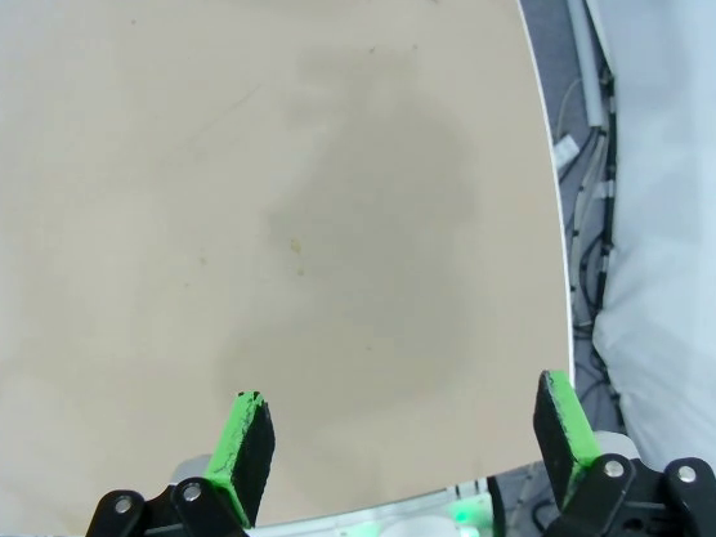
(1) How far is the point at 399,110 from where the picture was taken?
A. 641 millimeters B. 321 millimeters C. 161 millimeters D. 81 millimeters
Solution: B. 321 millimeters
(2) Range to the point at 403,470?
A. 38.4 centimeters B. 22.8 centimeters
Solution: A. 38.4 centimeters
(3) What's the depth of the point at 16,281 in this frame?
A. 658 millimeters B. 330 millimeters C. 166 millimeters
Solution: B. 330 millimeters
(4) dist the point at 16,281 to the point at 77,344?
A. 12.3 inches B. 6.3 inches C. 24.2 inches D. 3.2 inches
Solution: D. 3.2 inches
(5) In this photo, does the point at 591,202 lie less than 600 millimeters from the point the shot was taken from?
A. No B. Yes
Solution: A. No
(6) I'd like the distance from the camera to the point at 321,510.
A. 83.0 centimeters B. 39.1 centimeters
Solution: B. 39.1 centimeters
